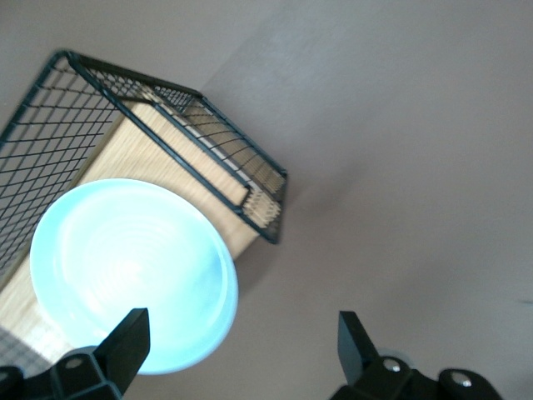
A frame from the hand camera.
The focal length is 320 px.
The plate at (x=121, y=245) sits 17.2 cm from the gripper's fingertips.
